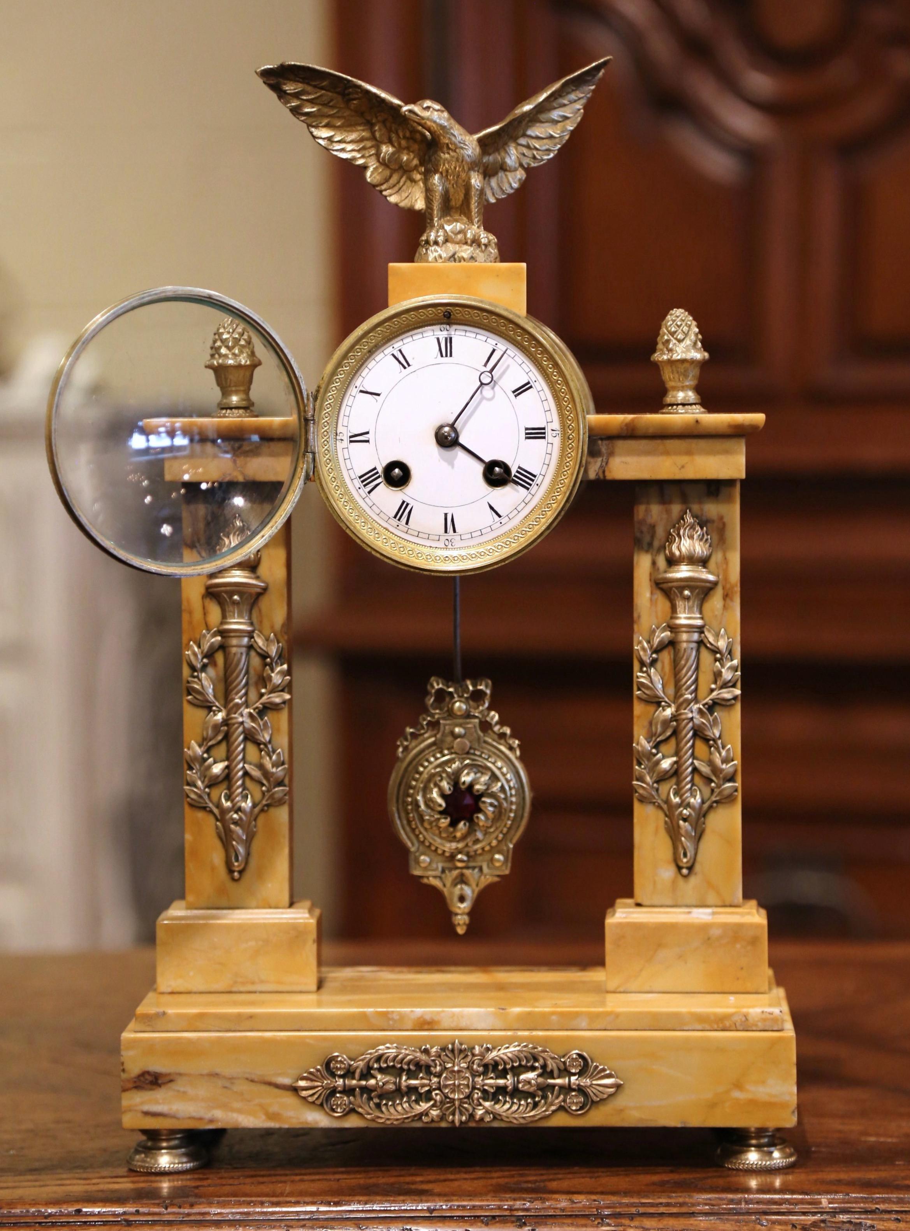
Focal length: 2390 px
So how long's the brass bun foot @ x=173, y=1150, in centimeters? 3.8 cm
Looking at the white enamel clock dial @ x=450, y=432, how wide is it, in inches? 4.1 in
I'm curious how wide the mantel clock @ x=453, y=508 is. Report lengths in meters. 0.213 m
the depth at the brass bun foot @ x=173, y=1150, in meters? 0.901 m
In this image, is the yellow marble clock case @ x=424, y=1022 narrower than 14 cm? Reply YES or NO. NO
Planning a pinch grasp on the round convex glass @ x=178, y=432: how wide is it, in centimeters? 10.9 cm
